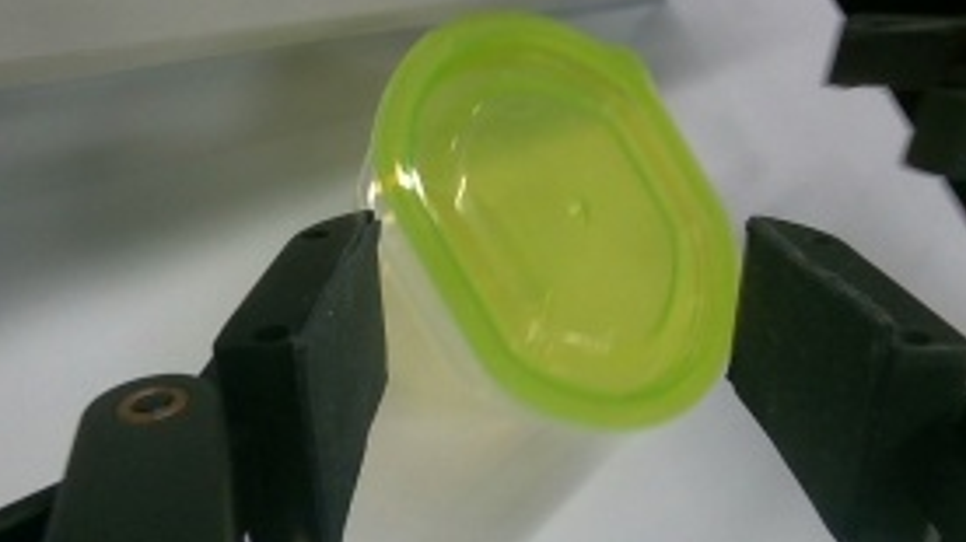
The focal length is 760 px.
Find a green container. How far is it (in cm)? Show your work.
Location: (544, 194)
Endpoints: (447, 24), (667, 414)
Size in pixels = sqrt((667 - 447)^2 + (414 - 24)^2) = 448 px
Actual size: about 9.8 cm
Distance = focal length * actual size / size in pixels = 760 * 9.8 / 448 = 16.6 cm
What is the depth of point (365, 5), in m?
0.220
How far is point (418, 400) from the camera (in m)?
0.203
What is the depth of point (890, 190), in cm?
44.5
